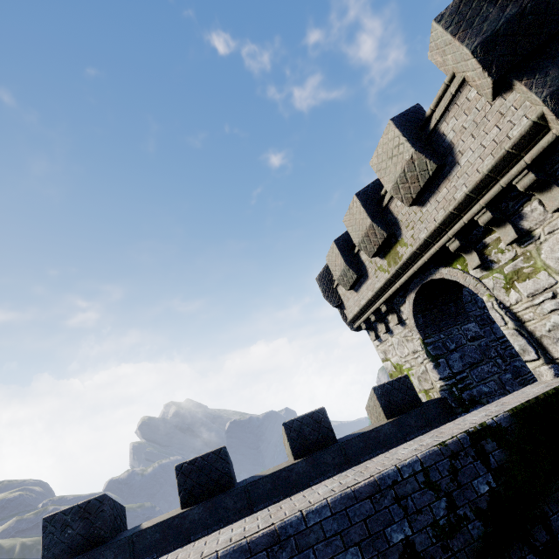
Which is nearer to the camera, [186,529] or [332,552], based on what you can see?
[332,552]

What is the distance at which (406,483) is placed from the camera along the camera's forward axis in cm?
398

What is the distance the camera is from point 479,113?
17.8ft

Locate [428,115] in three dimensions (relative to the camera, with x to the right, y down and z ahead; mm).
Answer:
(3461, -3806, 6496)

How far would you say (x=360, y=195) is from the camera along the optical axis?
912cm

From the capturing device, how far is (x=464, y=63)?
202 inches

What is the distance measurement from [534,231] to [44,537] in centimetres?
1241

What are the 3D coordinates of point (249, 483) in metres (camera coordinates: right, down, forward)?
(-0.76, 5.13, 7.03)

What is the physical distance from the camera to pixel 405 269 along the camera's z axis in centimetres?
858

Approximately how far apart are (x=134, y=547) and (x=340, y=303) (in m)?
10.4

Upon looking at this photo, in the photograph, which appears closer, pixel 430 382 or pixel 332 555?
pixel 332 555

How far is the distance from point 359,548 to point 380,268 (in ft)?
24.9

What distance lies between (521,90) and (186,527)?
11.0 metres

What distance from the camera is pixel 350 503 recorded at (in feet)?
12.5

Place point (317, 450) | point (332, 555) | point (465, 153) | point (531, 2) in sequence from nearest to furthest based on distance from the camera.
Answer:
point (332, 555), point (531, 2), point (465, 153), point (317, 450)

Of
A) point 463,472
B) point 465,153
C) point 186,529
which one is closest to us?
point 463,472

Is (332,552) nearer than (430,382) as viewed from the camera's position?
Yes

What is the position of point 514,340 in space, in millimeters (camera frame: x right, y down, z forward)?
(5159, 1335, 6148)

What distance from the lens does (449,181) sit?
20.9 feet

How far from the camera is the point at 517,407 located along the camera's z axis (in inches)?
184

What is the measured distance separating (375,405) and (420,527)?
5218 millimetres

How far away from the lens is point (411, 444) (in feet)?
16.0

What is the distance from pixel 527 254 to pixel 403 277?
10.9ft
